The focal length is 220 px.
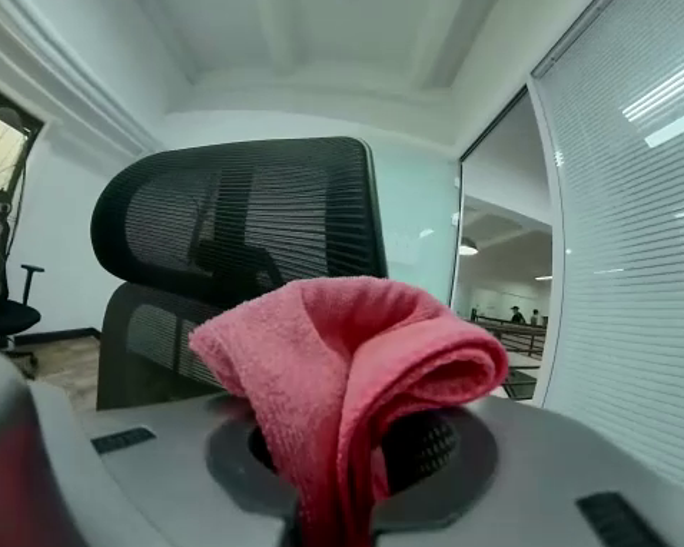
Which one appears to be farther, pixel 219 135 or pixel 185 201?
pixel 219 135

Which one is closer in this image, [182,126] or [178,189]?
[178,189]

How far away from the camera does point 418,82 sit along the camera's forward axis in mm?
1766

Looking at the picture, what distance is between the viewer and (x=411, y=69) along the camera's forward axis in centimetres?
169.5

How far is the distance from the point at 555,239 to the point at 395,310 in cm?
99.1

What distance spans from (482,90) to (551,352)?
1825mm

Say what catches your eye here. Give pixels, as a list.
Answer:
- cloth [345, 375]

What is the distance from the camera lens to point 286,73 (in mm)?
1802

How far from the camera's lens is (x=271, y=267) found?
18.6 cm

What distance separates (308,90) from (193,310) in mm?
2435

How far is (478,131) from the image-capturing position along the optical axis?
4.017 feet

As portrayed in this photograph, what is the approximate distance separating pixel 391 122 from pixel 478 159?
867 mm

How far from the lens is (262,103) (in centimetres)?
172.2

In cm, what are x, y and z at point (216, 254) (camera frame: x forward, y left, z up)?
(20.0, 12.4, 1.8)

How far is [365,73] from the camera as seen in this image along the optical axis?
1814 mm

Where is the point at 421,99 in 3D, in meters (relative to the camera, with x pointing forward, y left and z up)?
(1.793, -0.807, 1.833)

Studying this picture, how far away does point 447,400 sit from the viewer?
2.66 inches

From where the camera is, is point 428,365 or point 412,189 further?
point 412,189
